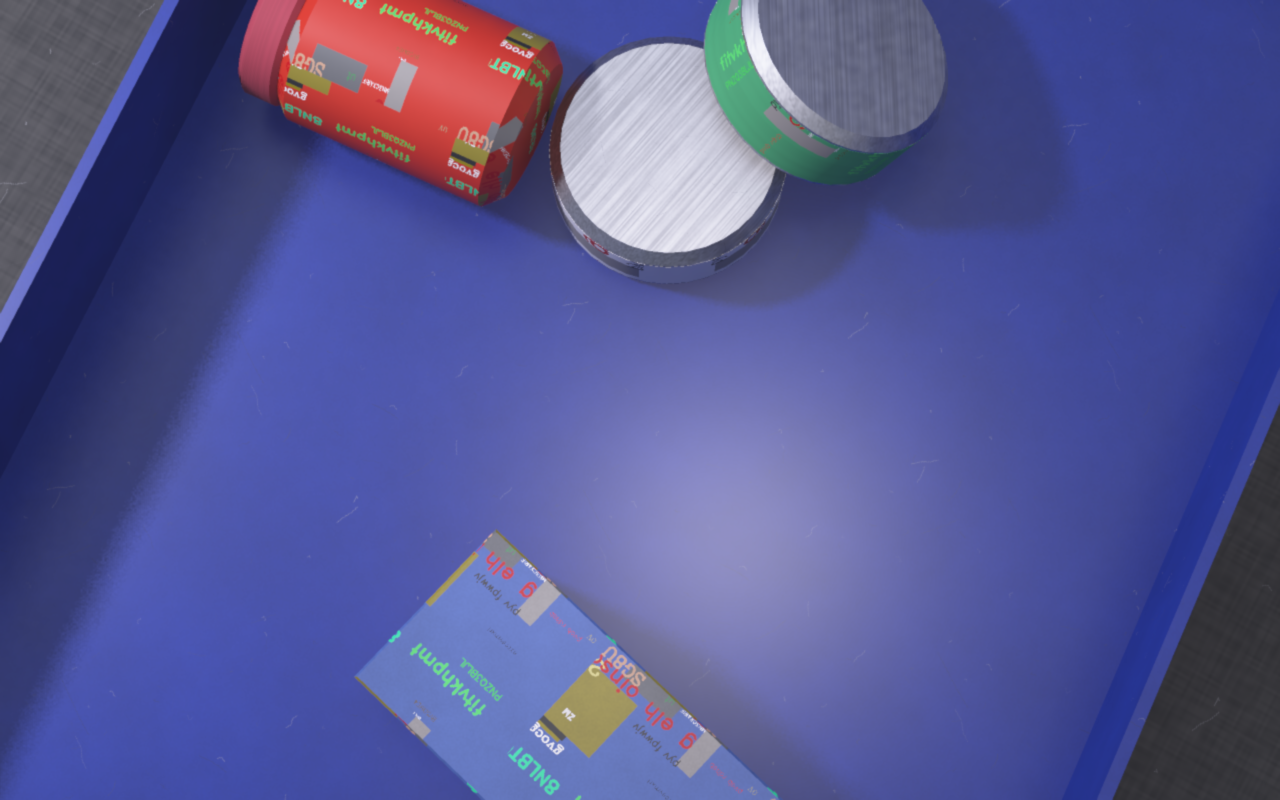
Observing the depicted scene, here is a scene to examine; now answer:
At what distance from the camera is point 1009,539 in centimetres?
89.9

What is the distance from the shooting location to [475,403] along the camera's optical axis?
0.907 meters

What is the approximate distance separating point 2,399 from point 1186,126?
0.438m

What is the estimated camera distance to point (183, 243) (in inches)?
36.14

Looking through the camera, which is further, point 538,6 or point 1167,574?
point 538,6

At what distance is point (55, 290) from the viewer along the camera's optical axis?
2.850 ft

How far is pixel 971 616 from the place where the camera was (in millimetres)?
894

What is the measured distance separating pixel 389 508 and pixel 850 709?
179 millimetres

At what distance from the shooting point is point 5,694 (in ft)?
2.911

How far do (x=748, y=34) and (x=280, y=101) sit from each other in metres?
0.169

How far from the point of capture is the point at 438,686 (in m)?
0.815

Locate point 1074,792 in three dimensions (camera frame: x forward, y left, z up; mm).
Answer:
(862, -149, -135)

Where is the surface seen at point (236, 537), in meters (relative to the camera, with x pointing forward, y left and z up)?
(0.898, 0.144, -0.049)

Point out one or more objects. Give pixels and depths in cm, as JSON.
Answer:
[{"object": "can", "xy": [657, 166], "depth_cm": 88.8}]

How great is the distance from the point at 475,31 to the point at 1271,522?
334 mm

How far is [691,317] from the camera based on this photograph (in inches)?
35.97
